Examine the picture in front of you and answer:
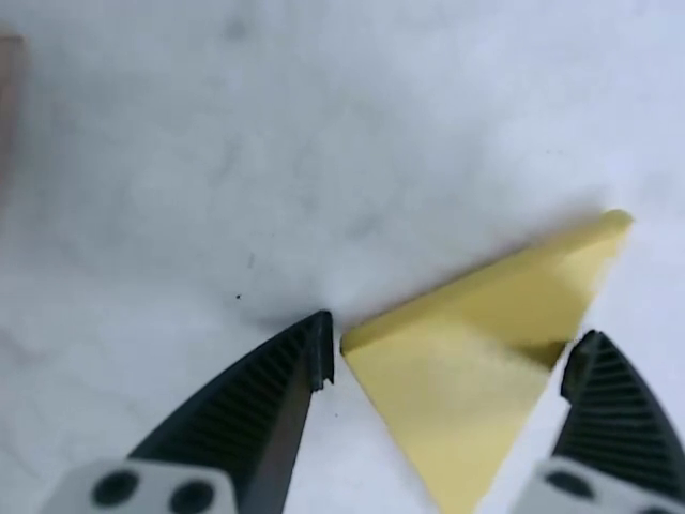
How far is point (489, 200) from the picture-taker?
0.123 metres

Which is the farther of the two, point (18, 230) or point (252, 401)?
point (18, 230)

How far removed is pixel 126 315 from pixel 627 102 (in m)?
0.138

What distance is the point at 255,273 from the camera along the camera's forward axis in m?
0.131

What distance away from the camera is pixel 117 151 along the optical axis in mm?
118

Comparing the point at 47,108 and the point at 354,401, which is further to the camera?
the point at 354,401

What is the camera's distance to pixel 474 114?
0.373 ft

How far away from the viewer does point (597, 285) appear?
12.7 cm

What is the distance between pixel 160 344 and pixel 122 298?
17 mm

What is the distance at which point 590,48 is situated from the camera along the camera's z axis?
4.24 inches

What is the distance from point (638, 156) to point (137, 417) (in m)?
0.156

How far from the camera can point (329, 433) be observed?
15.6 centimetres

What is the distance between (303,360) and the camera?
113 millimetres

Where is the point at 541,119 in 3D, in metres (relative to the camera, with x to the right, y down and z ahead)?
(0.048, -0.030, 0.114)

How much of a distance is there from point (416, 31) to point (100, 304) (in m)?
0.108

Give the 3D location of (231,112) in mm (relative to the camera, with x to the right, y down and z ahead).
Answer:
(-25, -32, 114)

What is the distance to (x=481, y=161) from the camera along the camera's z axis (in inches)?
4.66

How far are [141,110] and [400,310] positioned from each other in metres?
0.083

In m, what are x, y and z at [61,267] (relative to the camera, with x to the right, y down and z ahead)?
(-0.074, 0.005, 0.131)

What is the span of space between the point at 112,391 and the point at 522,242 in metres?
0.125
